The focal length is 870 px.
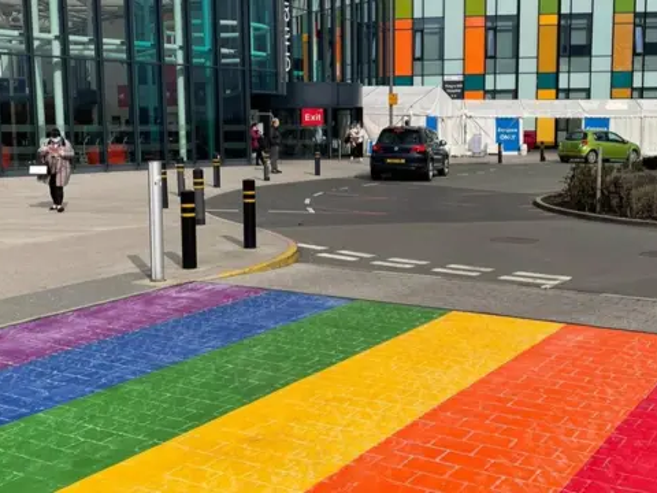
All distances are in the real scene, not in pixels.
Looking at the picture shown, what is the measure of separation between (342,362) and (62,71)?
84.0ft

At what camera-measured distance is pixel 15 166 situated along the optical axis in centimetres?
2858

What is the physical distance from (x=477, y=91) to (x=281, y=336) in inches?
1981

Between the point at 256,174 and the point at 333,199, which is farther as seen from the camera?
the point at 256,174

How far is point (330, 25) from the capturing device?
143 ft

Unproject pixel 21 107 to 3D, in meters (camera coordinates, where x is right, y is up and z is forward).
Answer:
(-10.08, 4.56, 28.65)

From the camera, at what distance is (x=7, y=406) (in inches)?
233

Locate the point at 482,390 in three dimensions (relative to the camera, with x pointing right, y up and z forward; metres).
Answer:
(1.09, -1.02, 6.11)

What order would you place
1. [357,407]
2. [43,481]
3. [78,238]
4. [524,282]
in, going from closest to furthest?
[43,481], [357,407], [524,282], [78,238]

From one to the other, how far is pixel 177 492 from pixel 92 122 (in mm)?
27951

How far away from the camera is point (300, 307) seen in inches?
356

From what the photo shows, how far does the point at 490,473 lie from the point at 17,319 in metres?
5.41

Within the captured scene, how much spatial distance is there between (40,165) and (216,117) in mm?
18316

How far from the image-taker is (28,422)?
18.3 ft

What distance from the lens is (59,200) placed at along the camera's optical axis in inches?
729

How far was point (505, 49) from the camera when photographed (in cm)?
5514

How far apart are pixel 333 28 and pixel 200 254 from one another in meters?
33.3

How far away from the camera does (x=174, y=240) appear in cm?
1378

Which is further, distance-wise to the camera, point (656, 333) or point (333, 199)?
point (333, 199)

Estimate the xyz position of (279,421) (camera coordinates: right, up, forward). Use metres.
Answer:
(-0.31, -1.11, 5.53)

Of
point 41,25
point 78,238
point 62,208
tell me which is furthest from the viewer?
point 41,25

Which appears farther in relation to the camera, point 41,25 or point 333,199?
point 41,25

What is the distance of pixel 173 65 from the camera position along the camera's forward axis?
33422mm
